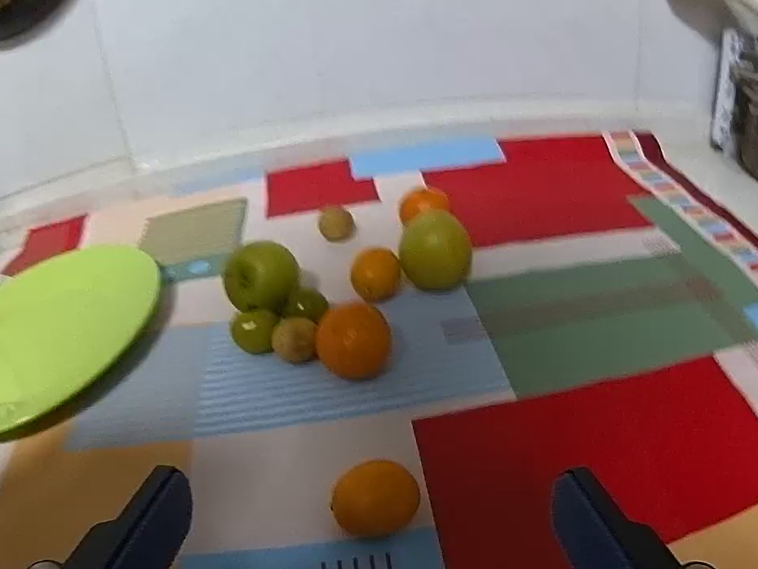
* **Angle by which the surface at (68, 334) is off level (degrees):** 1°
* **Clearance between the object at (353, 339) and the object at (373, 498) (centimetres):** 6.8 centimeters
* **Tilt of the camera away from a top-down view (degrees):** 56°
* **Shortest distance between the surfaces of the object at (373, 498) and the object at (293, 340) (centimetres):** 9.5 centimeters
